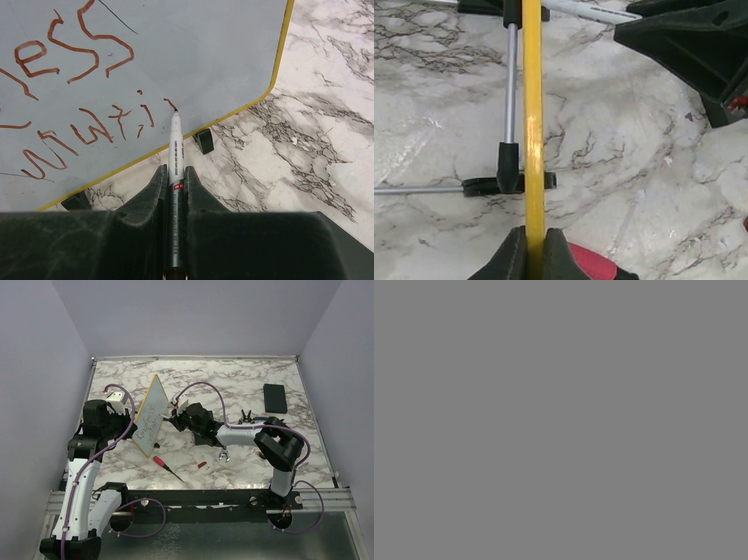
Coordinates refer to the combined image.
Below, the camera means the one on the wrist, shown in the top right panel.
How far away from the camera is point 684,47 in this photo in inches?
10.44

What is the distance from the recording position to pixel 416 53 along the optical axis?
34.4 centimetres

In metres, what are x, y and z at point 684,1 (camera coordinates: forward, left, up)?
(0.263, -0.072, 0.080)

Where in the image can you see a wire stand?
(410, 88)

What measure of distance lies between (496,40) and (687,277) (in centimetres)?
26.4

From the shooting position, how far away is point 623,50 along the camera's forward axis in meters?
0.391

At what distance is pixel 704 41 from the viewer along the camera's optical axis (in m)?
0.257

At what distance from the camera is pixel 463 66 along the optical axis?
1.157 ft

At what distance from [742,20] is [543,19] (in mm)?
193

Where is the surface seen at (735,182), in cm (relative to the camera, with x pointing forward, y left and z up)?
(40.6, -16.3, -4.0)

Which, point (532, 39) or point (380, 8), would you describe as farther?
point (380, 8)

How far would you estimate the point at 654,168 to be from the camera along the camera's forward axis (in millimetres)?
386

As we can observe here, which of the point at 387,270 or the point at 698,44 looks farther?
the point at 387,270

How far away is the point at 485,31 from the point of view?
361 mm

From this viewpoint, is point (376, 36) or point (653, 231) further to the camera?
point (653, 231)

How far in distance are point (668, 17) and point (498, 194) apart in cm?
18.3

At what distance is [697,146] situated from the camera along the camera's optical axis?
40.0cm

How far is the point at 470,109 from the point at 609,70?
0.125 metres
